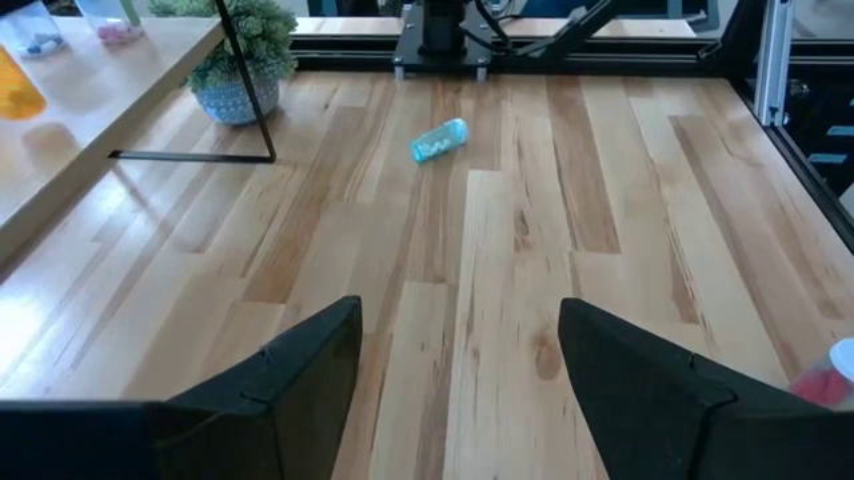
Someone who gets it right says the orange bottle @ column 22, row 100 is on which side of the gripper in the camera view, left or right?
left
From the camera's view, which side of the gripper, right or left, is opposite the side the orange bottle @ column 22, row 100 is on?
right
